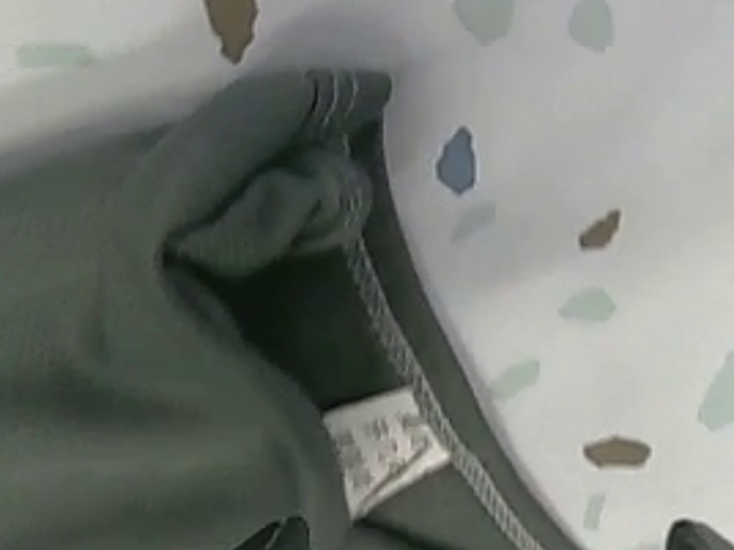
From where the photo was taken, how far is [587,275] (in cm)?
18.8

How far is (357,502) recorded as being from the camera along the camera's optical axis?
214 mm

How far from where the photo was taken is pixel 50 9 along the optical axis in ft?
0.54

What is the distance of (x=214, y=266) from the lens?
160mm

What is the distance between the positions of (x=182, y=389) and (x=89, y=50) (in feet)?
0.17

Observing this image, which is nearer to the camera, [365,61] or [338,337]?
[365,61]

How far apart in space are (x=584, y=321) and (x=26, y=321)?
0.310 feet

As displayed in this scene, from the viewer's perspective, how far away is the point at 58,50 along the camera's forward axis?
0.17 m

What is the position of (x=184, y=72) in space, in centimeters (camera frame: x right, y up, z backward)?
(-2.6, 2.9, -16.8)

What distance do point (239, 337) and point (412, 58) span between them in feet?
0.17

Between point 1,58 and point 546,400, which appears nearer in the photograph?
point 1,58

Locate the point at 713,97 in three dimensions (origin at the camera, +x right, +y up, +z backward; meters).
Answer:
(0.055, 0.028, -0.171)

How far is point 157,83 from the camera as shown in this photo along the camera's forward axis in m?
0.17

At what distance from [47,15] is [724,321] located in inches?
4.84

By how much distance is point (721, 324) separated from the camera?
0.638ft

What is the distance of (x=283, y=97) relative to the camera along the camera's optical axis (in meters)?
0.15

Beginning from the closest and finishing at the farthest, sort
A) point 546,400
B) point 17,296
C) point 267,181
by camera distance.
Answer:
1. point 267,181
2. point 17,296
3. point 546,400

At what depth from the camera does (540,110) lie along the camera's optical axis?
0.17 meters

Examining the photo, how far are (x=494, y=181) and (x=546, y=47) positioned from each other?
2.3 cm

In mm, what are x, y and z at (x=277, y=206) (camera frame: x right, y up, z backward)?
(-12, 9, -155)

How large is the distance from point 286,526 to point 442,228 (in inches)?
2.49

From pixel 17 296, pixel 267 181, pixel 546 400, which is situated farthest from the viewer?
pixel 546 400

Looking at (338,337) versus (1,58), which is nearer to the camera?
(1,58)
